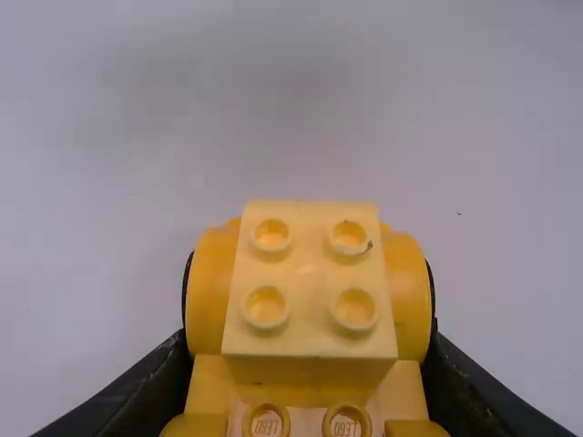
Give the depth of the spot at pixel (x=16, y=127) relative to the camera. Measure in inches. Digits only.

6.0

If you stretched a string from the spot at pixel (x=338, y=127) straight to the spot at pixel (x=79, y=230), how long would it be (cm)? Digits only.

10.9

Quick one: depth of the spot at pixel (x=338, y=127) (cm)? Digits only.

15.6

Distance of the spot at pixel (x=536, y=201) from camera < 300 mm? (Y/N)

Y.

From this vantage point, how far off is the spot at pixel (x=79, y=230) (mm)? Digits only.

123

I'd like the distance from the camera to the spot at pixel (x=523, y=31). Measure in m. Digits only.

0.207

